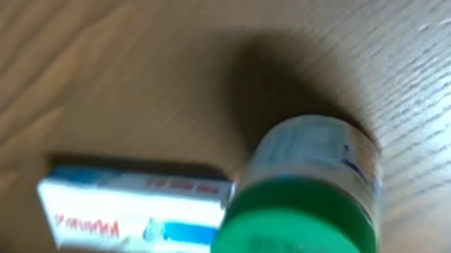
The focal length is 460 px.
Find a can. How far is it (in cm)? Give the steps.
Position in the image: (295, 248)
Edges: (227, 213), (378, 232)
Apparent size = √((378 − 227)² + (232 − 213)²) = 152 px
Physical size ≈ 6.0 cm
Depth = focal length × physical size ÷ apparent size = 460 × 6.0 ÷ 152 = 18.2 cm
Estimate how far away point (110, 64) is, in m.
0.26
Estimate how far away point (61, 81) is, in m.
0.27
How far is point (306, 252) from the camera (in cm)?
17.6
